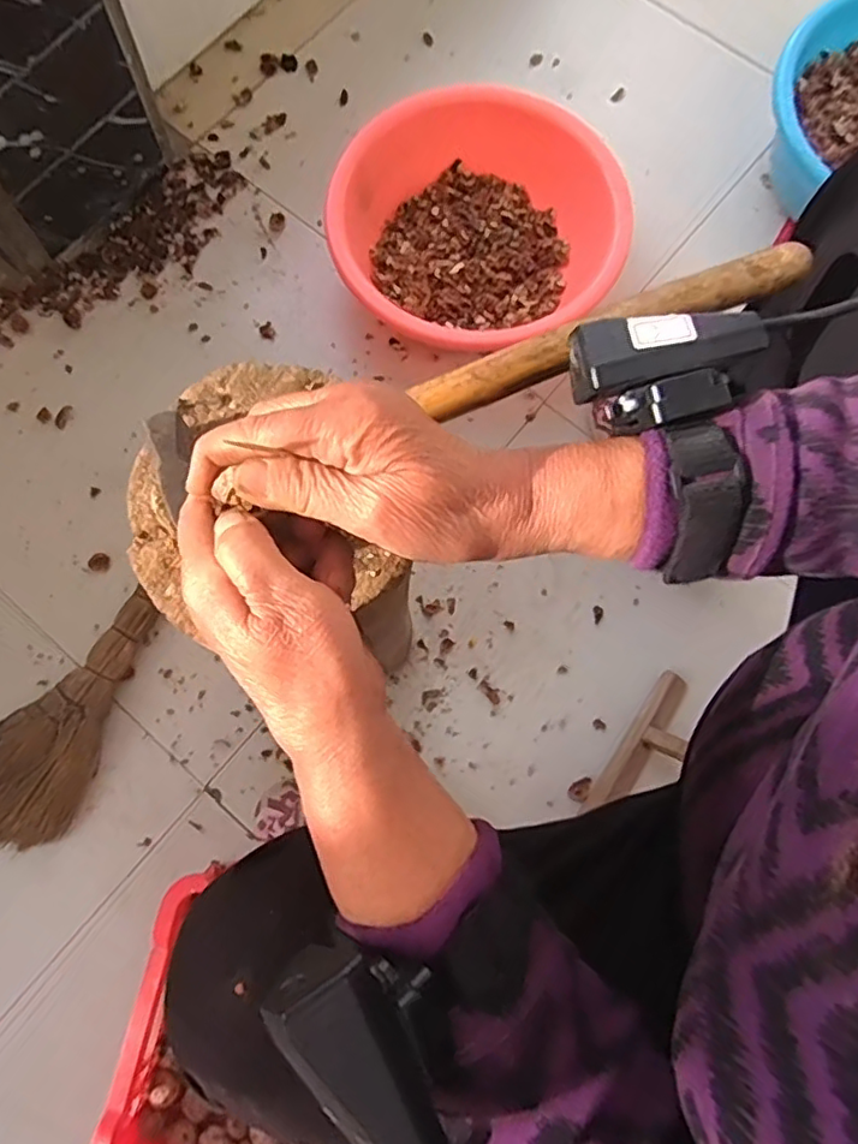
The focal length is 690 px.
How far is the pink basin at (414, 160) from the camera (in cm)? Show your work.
Opposite edges: (324, 219), (633, 219)
Physical size ~ 37.8 cm
Size in the image = 633 - 324 = 309 px
Distance from the camera = focal length * physical size / size in the image = 690 * 37.8 / 309 = 84.4 cm
